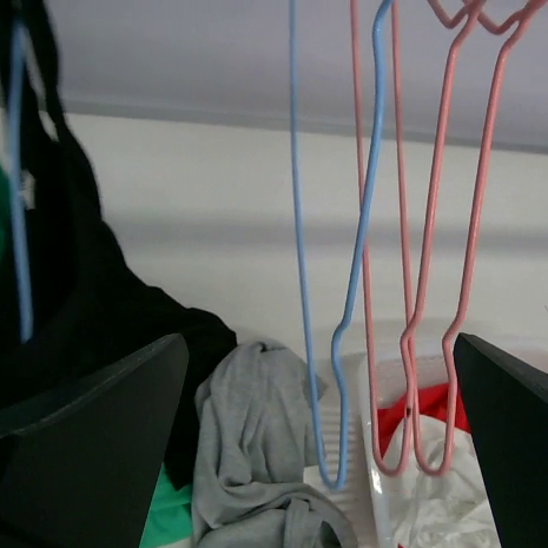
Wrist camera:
Which side should the gripper move toward to increase its distance from the red garment at pixel (x=433, y=397)? Return JSON.
Answer:
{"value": "left"}
hand right of the gray garment at pixel (x=257, y=515)? Return JSON.
Answer:
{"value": true}
Which side of the white cloth at pixel (x=441, y=515) are the jaws on in the picture, left or right? Return JSON.
Answer:
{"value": "left"}
